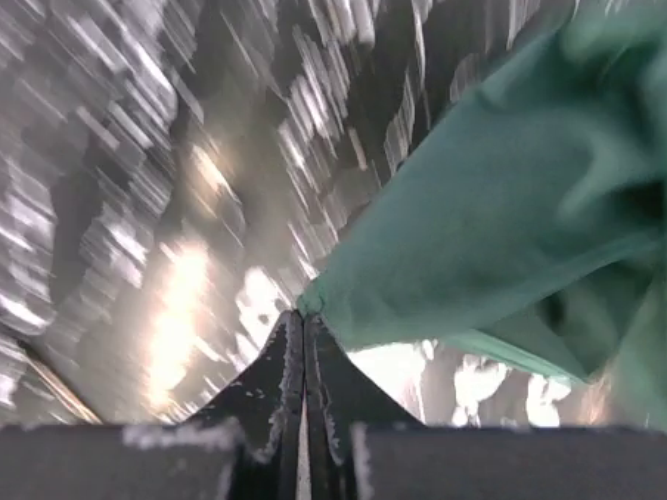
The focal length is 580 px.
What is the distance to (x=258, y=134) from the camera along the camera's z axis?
1.116ft

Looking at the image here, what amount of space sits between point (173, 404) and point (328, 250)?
143mm

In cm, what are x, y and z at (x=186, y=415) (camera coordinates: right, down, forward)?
(-2.1, 2.3, 8.1)

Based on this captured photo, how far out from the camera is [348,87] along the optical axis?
1.085 feet

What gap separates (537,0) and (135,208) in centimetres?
26.1

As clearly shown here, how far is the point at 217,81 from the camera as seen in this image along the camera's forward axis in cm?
33.9

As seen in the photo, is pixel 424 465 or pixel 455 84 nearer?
pixel 424 465

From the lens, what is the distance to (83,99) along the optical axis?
35.0cm

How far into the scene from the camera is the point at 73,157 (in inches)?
13.97

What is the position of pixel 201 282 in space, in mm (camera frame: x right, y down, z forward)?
(-82, 20, 355)

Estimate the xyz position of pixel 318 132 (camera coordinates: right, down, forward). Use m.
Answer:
(-0.009, -0.069, 0.336)

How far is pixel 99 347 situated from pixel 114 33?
0.197 metres

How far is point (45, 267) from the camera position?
0.366 m

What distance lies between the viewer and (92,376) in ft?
1.221

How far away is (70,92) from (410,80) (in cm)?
20.8

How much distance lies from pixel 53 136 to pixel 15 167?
34 millimetres

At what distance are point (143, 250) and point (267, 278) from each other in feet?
0.265

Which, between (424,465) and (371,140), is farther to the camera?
(371,140)

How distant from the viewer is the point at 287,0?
329 millimetres

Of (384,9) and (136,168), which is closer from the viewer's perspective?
(384,9)

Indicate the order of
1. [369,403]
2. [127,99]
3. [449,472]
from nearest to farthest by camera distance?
[449,472], [369,403], [127,99]

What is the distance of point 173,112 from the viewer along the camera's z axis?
0.344 meters

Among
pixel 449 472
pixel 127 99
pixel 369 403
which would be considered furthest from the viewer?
pixel 127 99
